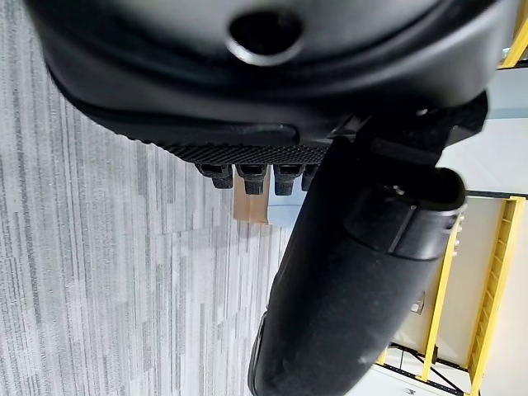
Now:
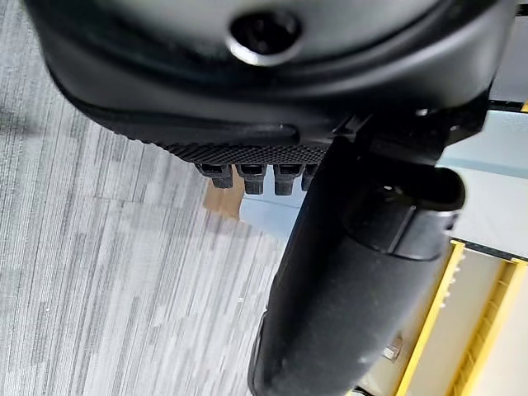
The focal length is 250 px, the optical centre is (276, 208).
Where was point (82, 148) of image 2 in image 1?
[148, 201]
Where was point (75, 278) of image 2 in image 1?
[161, 299]
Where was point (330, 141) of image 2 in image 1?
on the gripper
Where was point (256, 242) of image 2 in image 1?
[279, 237]
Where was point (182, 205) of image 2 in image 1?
[219, 222]
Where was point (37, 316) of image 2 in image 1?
[142, 333]
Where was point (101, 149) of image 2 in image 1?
[159, 197]
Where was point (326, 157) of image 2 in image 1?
on the gripper
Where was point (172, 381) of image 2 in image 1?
[240, 366]
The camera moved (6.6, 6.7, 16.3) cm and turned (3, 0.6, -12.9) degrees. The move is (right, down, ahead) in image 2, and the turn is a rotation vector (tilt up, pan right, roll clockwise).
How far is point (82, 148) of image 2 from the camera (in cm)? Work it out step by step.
In image 1: (148, 201)
Lens distortion: small
Corrected for the turn = (148, 201) rotated by (-3, -0.6, 12.9) degrees = (148, 185)
Shift in x = 148 − 82 = 66 px
Pixels from centre = 148 − 276 = -128 px
Depth = (focal length × move right − pixels from centre × move ahead) / shift = (250 × 6.6 − (-128) × 16.3) / 66 = (1650 − (-2086.4)) / 66 = 3736.4 / 66 = 56.6 cm
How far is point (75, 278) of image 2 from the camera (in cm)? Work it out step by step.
In image 1: (161, 299)
Lens distortion: small
Corrected for the turn = (161, 299) rotated by (-3, -0.6, 12.9) degrees = (136, 285)
Shift in x = 136 − 75 = 61 px
Pixels from centre = 136 − 276 = -140 px
Depth = (focal length × move right − pixels from centre × move ahead) / shift = (250 × 6.6 − (-140) × 16.3) / 61 = (1650 − (-2282)) / 61 = 3932 / 61 = 64.5 cm
